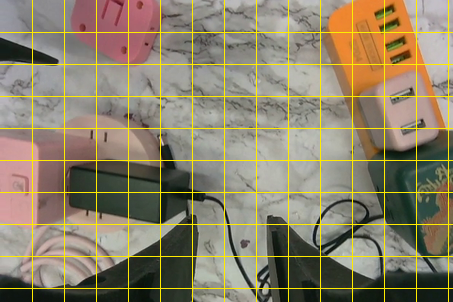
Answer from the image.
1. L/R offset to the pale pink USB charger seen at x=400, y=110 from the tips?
Right: 0.090 m
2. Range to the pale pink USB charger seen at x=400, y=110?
0.162 m
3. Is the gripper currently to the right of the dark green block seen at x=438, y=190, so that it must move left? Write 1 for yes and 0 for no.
0
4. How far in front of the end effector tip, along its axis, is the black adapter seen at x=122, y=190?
0.044 m
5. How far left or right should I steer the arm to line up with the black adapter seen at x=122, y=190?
Left: 0.076 m
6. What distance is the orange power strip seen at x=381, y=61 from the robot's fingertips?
0.150 m
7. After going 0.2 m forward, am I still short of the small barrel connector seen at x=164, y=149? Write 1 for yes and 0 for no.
0
